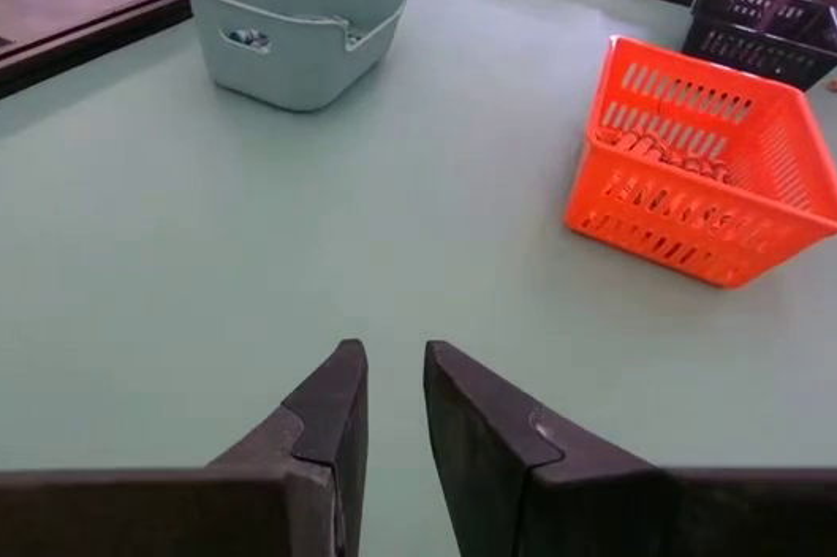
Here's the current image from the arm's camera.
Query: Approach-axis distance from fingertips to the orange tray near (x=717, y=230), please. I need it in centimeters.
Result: Along where the gripper points, the separation between its tips and the orange tray near (x=717, y=230) is 13.6 cm.
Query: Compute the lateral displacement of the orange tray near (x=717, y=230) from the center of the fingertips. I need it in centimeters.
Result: In the left-right direction, the orange tray near (x=717, y=230) is displaced from the claw by 16.3 cm right.
